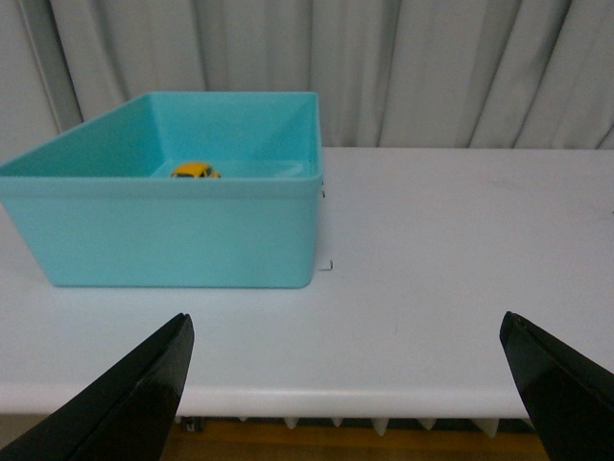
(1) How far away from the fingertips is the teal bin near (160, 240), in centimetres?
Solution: 24.1 cm.
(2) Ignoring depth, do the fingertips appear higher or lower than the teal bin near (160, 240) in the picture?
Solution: Lower.
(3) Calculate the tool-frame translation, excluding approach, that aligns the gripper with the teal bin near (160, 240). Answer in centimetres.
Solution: 12.5 cm left; 8.7 cm down.
